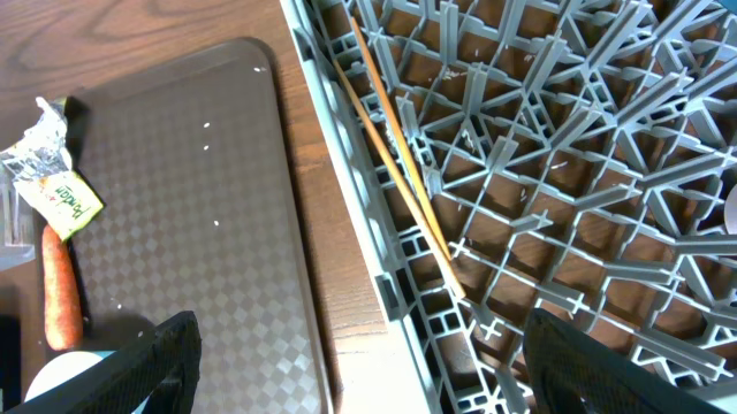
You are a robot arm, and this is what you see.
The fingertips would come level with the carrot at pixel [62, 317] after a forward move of 21.7cm.
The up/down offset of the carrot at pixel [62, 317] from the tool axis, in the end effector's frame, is 18.6cm down.
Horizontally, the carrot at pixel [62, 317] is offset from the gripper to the left.
